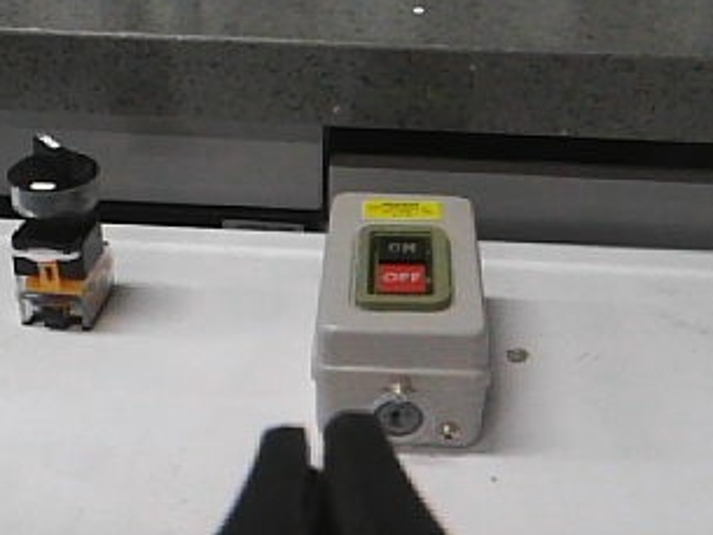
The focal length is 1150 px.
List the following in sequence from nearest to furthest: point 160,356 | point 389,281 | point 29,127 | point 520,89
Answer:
point 389,281
point 160,356
point 520,89
point 29,127

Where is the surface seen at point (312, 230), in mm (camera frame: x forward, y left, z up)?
(549, 21, 18)

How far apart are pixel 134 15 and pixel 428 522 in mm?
457

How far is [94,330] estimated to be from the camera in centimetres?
46.4

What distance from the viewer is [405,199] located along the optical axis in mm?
457

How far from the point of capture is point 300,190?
21.30 inches

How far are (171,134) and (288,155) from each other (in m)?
0.055

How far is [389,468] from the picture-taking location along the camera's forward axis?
0.334 ft

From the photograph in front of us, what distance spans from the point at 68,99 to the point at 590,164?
0.236 meters

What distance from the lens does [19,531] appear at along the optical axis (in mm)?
365

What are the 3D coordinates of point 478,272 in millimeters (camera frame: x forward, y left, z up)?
(411, -43, -2)

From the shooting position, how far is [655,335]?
0.471m

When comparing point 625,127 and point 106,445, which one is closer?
point 106,445

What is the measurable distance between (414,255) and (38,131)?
0.689ft

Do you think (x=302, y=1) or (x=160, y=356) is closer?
(x=160, y=356)

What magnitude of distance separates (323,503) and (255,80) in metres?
0.415

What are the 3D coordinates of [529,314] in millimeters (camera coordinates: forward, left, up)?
(483, -72, -19)

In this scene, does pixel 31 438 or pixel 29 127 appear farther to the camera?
pixel 29 127

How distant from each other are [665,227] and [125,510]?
0.285 metres

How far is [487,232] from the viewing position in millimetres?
543

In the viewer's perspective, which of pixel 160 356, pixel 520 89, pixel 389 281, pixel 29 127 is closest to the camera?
pixel 389 281

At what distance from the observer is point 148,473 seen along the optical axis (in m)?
0.390

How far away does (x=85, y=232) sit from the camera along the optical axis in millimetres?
446
